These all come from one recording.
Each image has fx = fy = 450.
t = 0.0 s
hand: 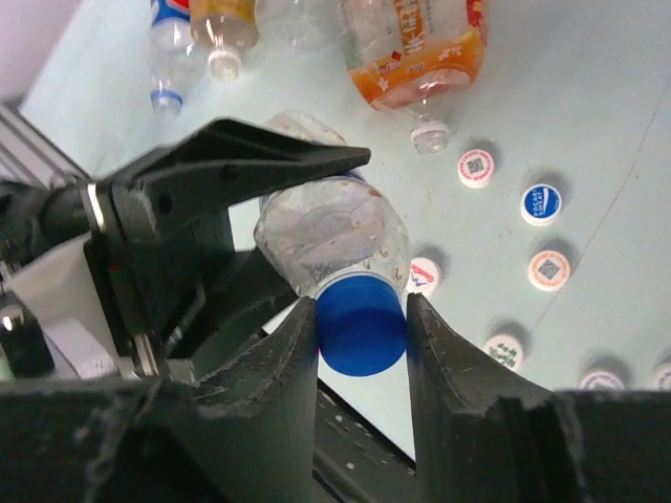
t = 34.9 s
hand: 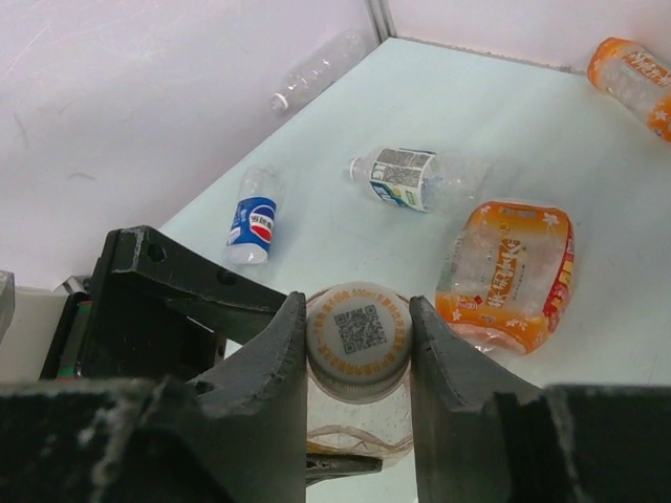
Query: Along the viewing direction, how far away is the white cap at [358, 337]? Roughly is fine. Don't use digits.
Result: Twelve centimetres
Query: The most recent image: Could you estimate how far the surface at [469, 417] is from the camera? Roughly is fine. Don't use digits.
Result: Six centimetres
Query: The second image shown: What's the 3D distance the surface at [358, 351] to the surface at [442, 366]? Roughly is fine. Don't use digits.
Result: Three centimetres
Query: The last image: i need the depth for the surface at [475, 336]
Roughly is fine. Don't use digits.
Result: Forty-two centimetres
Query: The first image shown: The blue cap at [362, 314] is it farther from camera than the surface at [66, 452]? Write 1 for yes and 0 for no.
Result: 1
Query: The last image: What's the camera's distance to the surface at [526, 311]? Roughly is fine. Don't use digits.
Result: Forty centimetres
